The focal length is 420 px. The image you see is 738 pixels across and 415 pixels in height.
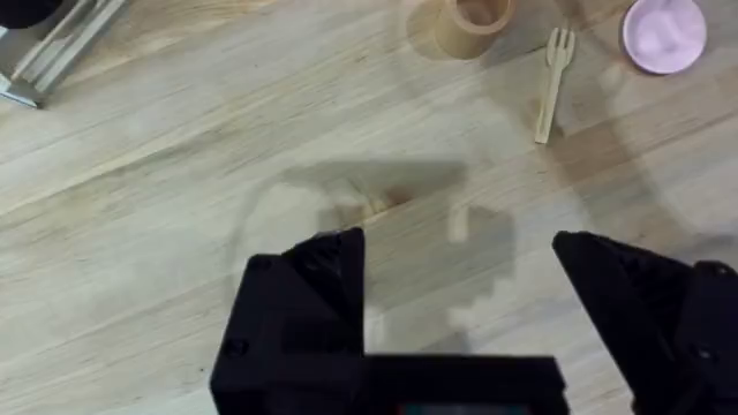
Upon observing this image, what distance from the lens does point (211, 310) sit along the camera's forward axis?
15.82 inches

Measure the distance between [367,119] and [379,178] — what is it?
0.06m

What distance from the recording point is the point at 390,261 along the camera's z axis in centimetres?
40.6

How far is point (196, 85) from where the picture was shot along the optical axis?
40.3cm

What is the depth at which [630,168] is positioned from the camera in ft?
1.34

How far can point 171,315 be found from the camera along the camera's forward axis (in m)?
0.40

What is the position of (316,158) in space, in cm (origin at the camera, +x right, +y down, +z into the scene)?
(-4.7, -5.1, 40.5)

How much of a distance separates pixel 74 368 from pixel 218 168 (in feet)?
0.77

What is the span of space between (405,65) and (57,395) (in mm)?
458

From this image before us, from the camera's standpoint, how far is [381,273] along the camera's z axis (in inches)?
15.97

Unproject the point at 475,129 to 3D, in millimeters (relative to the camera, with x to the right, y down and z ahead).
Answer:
(107, -80, 408)

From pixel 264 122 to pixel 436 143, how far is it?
167 mm

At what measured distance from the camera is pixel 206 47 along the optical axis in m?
0.40

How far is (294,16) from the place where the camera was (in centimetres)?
40.5

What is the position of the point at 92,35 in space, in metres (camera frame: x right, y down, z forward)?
(-0.255, -0.165, 0.392)

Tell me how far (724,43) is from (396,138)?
1.101 feet

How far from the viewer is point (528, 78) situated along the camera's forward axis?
1.341ft

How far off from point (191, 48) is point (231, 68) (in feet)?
0.14
